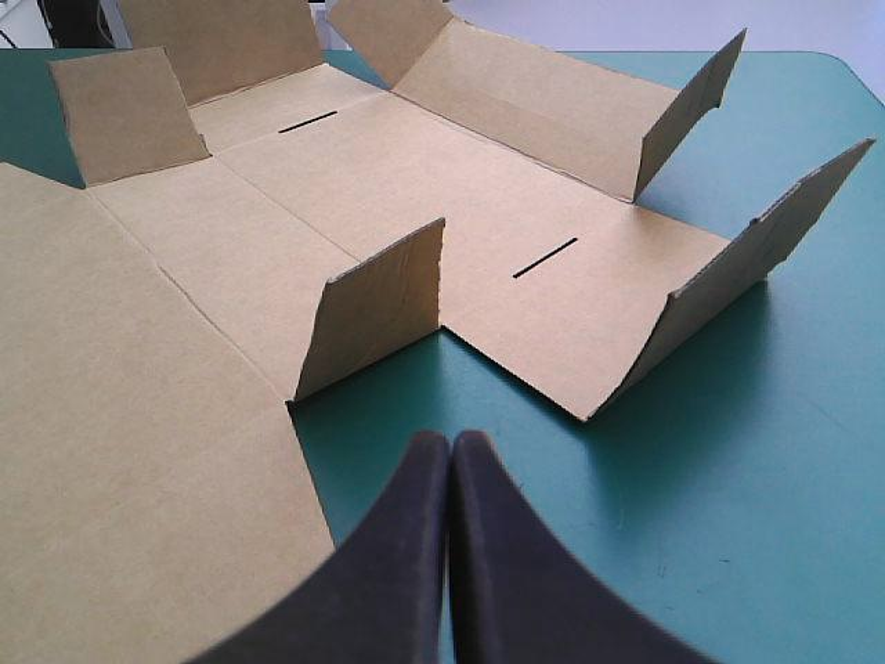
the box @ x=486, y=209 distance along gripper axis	38 cm.
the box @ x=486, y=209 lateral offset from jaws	3 cm right.
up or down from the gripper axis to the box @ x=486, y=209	Down.
